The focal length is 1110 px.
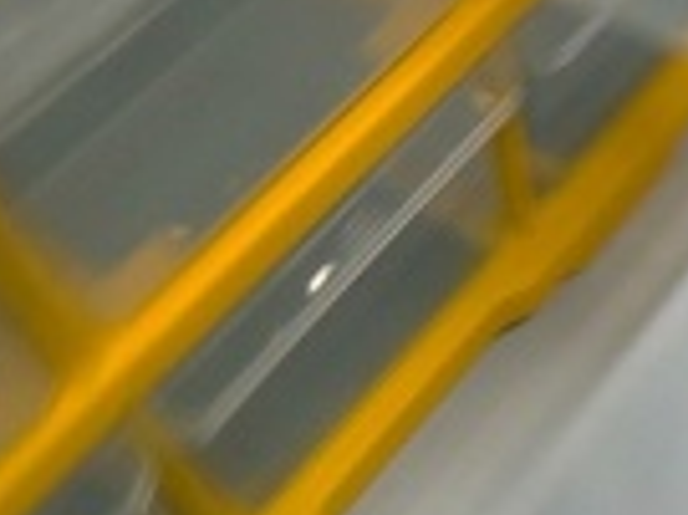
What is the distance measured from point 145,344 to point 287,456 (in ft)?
0.280

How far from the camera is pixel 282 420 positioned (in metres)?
0.279

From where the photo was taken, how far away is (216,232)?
0.224 metres

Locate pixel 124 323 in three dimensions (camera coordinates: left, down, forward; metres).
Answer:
(0.041, 0.012, 0.215)

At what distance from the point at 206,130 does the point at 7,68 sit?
53mm

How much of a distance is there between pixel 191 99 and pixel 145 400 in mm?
59

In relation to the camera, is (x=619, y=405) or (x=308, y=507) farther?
(x=619, y=405)

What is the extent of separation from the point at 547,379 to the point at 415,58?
0.121 meters

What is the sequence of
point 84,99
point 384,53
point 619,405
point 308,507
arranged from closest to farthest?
point 84,99 → point 384,53 → point 308,507 → point 619,405

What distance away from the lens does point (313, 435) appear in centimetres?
29.5

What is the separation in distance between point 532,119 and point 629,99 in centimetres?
5.6

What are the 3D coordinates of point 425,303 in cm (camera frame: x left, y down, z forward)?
(-2.3, 1.2, 30.8)

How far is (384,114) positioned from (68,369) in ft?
0.274

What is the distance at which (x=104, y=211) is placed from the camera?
0.204 m

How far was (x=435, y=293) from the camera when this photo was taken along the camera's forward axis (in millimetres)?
309

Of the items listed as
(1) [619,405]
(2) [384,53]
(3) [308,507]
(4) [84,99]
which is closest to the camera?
(4) [84,99]

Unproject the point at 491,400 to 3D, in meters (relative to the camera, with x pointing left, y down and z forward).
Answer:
(-0.043, 0.041, 0.324)

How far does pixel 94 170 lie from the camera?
19.8 centimetres

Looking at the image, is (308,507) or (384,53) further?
(308,507)

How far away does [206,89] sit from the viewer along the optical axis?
20.9 centimetres

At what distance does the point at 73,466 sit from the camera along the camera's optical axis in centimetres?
21.4

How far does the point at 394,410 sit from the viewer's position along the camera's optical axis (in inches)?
11.96

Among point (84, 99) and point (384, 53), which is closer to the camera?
point (84, 99)
